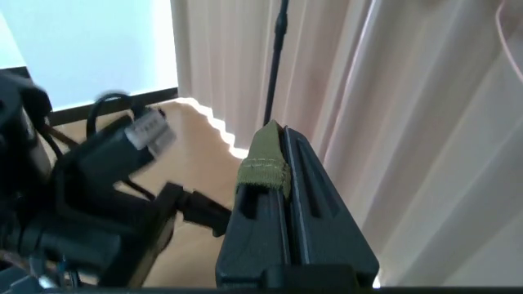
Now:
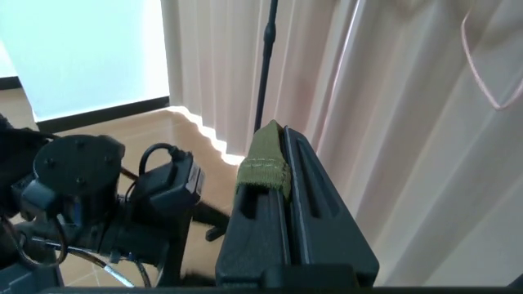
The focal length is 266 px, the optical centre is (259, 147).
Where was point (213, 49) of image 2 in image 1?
[222, 40]
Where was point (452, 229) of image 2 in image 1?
[470, 237]
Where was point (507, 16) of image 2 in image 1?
out of view
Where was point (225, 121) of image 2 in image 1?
[235, 114]
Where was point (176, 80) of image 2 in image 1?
[184, 72]
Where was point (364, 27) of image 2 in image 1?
[383, 18]
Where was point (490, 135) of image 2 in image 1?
[521, 139]
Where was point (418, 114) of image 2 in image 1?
[439, 114]
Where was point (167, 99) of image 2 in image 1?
[176, 90]
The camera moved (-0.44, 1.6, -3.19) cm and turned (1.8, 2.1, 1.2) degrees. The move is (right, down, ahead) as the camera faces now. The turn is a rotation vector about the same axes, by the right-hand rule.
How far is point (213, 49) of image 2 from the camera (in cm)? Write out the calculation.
In image 1: (222, 40)
Lens distortion: small
With the camera's turn undone = (222, 40) rotated by (-1.8, -2.1, -1.2) degrees = (210, 50)
Disparity in x = 210 - 213 = -3 px, too small to triangulate
Depth ≈ 115.7 cm
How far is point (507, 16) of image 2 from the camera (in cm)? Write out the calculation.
In image 1: out of view, so can't triangulate
Depth ≈ 46.2 cm
